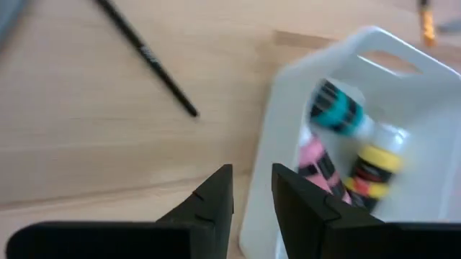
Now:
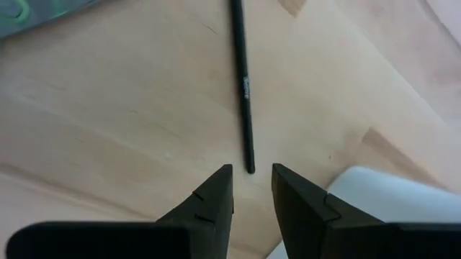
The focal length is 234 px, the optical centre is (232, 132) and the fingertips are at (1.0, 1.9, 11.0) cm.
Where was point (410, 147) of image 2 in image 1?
[322, 28]
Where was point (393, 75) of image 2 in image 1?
out of view
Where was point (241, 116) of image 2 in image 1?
[155, 70]
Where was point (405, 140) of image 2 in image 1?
[313, 25]
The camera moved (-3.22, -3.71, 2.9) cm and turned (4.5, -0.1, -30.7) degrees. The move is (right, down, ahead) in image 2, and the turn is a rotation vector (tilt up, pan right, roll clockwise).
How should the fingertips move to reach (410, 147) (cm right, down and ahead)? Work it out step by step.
In image 1: (322, 28)
Lens distortion: small
Without the rotation = (322, 28) rotated by (-4.5, 0.1, 30.7) degrees = (355, 107)
Disparity in x = 355 - 410 = -55 px
Pixels from centre = 355 - 232 = 123 px
Depth = (focal length · move right - pixels from centre · move ahead) / disparity = (234 · (-3.22) - 123 · 2.9) / (-55) = (-753.48 - 356.7) / (-55) = -1110.18 / (-55) = 20.2 cm
Right of the camera ≈ 15.6 cm
Down from the camera ≈ 1.4 cm
From the fingertips = (right, down, depth) - fingertips = (15.6, 1.4, 20.2) - (1.0, 1.9, 11.0) = (14.6, -0.5, 9.2) cm
If I closed now, would that point be between the fingertips? no
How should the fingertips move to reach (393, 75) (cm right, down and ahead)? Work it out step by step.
In image 1: out of view, so can't triangulate
Estimated depth ≈ 16.8 cm
Right of the camera = (x - centre x) · depth / focal length = (393 - 232) · 16.8 / 234 = 11.6 cm
Down from the camera = (y - centre y) · depth / focal length = (75 - 132) · 16.8 / 234 = -4.1 cm
From the fingertips = (right, down, depth) - fingertips = (11.6, -4.1, 16.8) - (1.0, 1.9, 11.0) = (10.6, -6.0, 5.8) cm
If I closed now, would that point be between the fingertips? no
